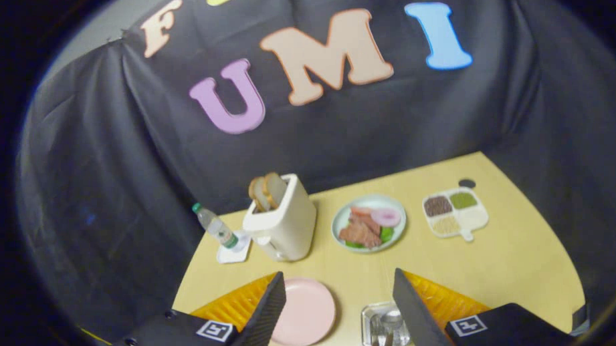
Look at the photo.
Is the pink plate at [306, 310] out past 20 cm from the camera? Yes.
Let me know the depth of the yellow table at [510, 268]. 26.1 cm.
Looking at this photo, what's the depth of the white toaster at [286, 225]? 49.7 cm.
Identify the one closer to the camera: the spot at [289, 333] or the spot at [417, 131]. The spot at [289, 333].
